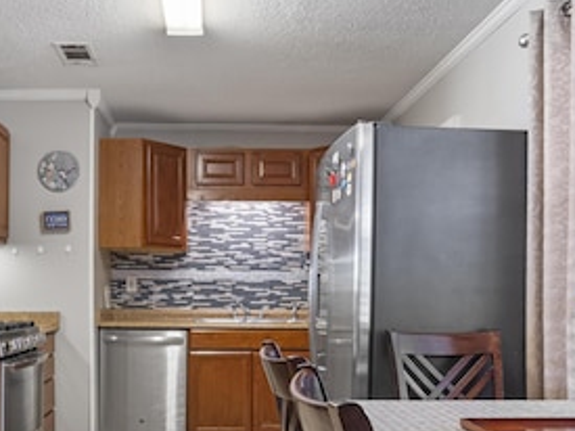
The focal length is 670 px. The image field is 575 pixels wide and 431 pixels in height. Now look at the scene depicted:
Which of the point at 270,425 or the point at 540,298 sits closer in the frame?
the point at 540,298

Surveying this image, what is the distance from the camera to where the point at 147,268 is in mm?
5193

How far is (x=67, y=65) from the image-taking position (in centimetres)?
395

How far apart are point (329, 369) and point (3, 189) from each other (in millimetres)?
2379

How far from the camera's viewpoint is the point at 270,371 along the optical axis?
59.4 inches

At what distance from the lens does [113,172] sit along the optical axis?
4679 mm

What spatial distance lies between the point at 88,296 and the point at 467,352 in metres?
2.61

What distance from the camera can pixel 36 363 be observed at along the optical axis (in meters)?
3.48

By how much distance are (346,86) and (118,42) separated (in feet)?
5.09

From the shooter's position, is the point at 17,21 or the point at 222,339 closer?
the point at 17,21

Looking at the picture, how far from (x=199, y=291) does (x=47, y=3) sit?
2703 millimetres

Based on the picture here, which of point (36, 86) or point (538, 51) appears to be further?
point (36, 86)

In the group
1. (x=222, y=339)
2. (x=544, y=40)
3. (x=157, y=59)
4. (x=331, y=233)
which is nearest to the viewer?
(x=544, y=40)

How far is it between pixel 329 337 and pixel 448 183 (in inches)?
35.4

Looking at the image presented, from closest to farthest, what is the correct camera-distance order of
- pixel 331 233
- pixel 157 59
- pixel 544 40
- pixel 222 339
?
pixel 544 40, pixel 331 233, pixel 157 59, pixel 222 339

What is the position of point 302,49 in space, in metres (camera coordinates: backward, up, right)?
(-3.79, 0.88, 0.06)

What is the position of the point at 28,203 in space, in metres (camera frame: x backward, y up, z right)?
(-4.30, 0.08, -1.73)

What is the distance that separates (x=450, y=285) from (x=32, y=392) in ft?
7.24

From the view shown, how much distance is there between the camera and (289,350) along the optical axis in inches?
185

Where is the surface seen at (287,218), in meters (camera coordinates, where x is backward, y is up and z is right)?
(-5.46, -0.04, -0.02)

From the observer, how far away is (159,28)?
3440mm

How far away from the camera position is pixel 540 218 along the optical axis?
275 cm

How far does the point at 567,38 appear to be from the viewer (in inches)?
104
